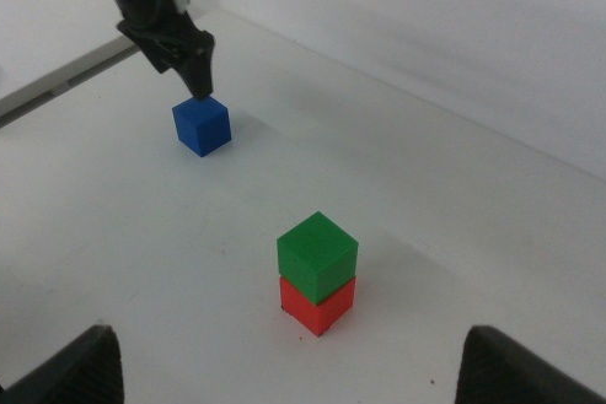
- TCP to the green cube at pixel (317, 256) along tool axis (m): 0.324
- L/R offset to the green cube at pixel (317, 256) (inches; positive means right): 1.6
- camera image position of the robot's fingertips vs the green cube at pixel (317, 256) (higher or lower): lower
